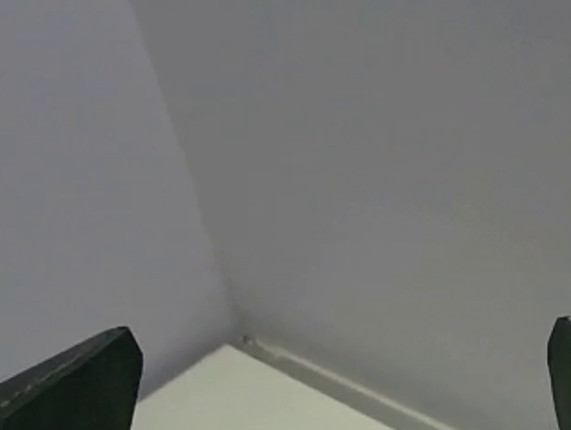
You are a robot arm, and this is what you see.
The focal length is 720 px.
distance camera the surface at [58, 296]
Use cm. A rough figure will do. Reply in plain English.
Along the camera's viewing axis, the surface at [58, 296] is 77 cm out.
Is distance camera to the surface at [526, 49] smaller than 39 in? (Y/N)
Y
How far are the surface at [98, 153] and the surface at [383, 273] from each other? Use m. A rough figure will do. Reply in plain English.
The vector from the surface at [98, 153] to the surface at [383, 273] has a length of 0.33 m.
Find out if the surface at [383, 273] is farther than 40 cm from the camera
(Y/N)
Y
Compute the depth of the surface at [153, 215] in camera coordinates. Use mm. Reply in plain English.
The camera sees the surface at [153, 215] at a depth of 831 mm.
